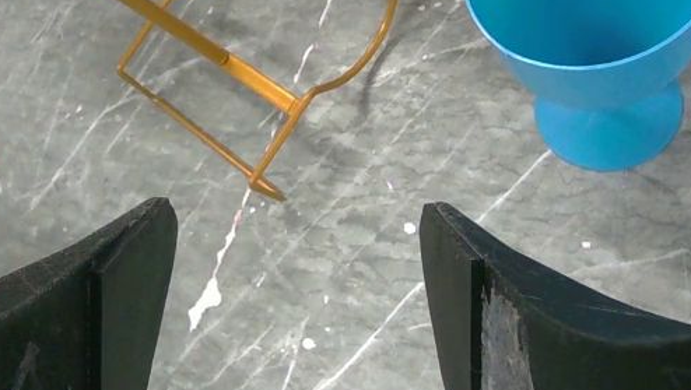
Of pixel (677, 179) and pixel (183, 14), the one sitting further away is pixel (183, 14).
Of pixel (107, 119) and pixel (279, 160), the camera is farther from pixel (107, 119).
Depth-wise, pixel (111, 112) exceeds pixel (437, 116) by 10.7 cm.
The direct distance between pixel (183, 14) and pixel (677, 179) works out to 36.4 cm.
